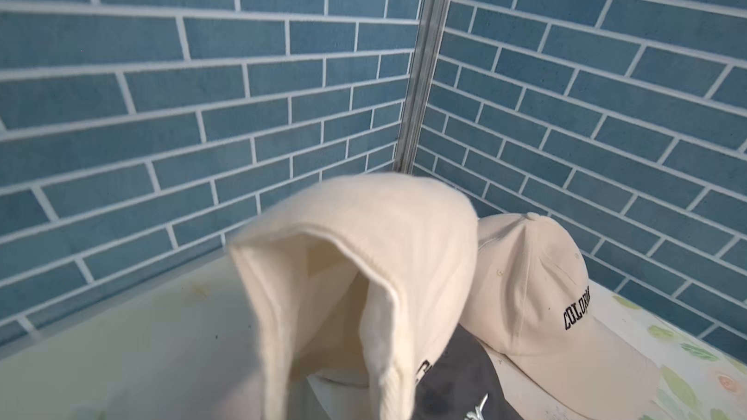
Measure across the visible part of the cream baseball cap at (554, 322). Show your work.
Physical span: about 13.2 cm
Edges: (518, 367), (588, 281)
Apparent span = sqrt((588 - 518)^2 + (367 - 281)^2) = 111 px
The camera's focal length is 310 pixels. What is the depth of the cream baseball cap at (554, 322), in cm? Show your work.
Distance = focal length * physical span / apparent span = 310 * 13.2 / 111 = 36.9 cm
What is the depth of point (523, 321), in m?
0.358
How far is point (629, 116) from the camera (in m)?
0.449
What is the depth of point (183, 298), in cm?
36.2
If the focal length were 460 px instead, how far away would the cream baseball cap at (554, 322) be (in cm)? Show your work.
Distance = focal length * physical span / apparent span = 460 * 13.2 / 111 = 54.7 cm
